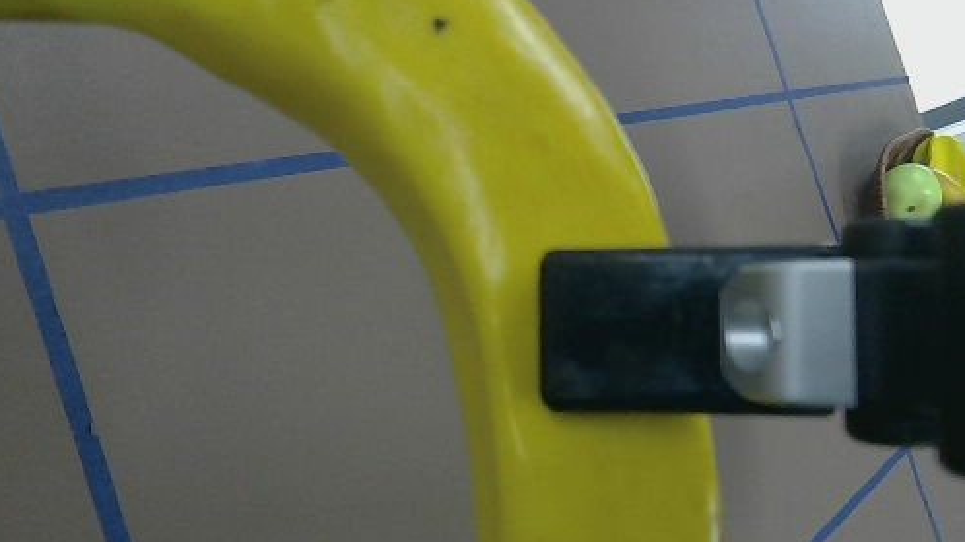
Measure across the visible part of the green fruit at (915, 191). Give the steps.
True size ~ 6.0 cm
Endpoints: (886, 191), (940, 191)
Size in the image = 940 - 886 = 54 px
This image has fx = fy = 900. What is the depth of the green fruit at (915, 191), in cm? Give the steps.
Depth = focal length * true size / size in the image = 900 * 6.0 / 54 = 100.0 cm
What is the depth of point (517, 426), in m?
0.136
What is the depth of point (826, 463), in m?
0.839
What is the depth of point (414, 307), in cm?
53.4
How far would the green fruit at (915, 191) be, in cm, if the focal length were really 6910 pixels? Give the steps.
Depth = focal length * true size / size in the image = 6910 * 6.0 / 54 = 767.8 cm
